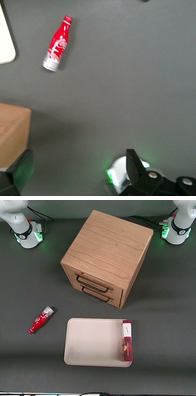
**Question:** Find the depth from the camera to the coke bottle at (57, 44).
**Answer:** The z-distance from the camera to the coke bottle at (57, 44) is 516 mm.

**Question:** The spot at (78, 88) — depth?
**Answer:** From the lens, the spot at (78, 88) is about 616 mm away.

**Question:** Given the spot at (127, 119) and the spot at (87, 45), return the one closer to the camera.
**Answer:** Comparing how far the spot at (127, 119) and the spot at (87, 45) are from the camera, the nearer is the spot at (87, 45).

